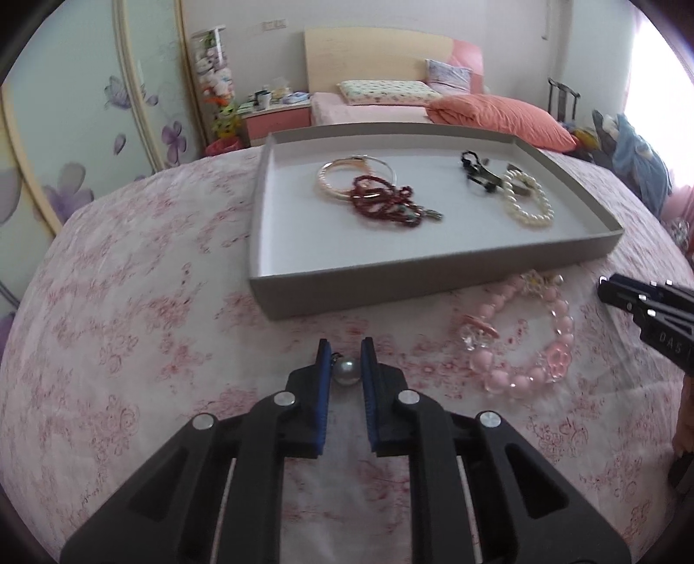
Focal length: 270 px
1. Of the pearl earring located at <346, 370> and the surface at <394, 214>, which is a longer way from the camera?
the surface at <394, 214>
